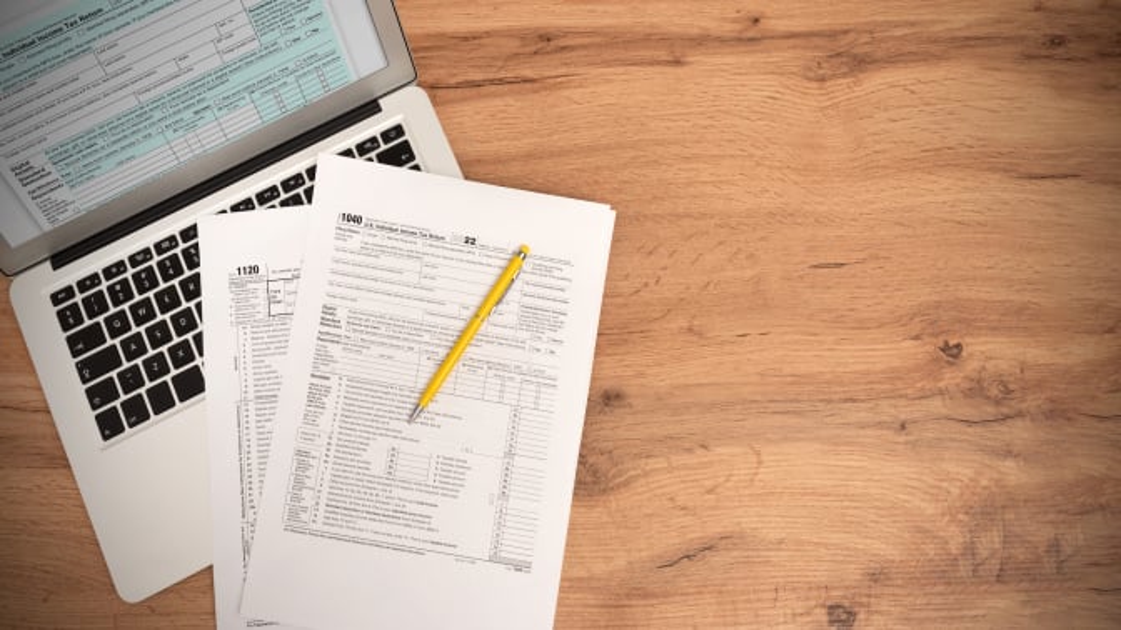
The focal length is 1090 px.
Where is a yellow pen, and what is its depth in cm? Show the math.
Position in the image: (471, 329)
Opposite edges: (409, 420), (527, 247)
Span in the image = √((527 − 409)² + (420 − 247)²) = 209 px
True span ≈ 14.5 cm
Distance = focal length × true span / span in the image = 1090 × 14.5 / 209 = 75.6 cm
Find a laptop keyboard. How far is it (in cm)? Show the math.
Position in the image: (167, 309)
Opposite edges: (84, 385), (401, 125)
Span in the image = √((401 − 84)² + (385 − 125)²) = 410 px
True span ≈ 28.7 cm
Distance = focal length × true span / span in the image = 1090 × 28.7 / 410 = 76.3 cm
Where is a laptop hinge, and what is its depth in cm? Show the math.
Position in the image: (214, 184)
Opposite edges: (50, 264), (377, 104)
Span in the image = √((377 − 50)² + (264 − 104)²) = 364 px
True span ≈ 25.8 cm
Distance = focal length × true span / span in the image = 1090 × 25.8 / 364 = 77.3 cm
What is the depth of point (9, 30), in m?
0.639
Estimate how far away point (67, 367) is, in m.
0.761
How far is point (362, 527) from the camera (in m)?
0.746
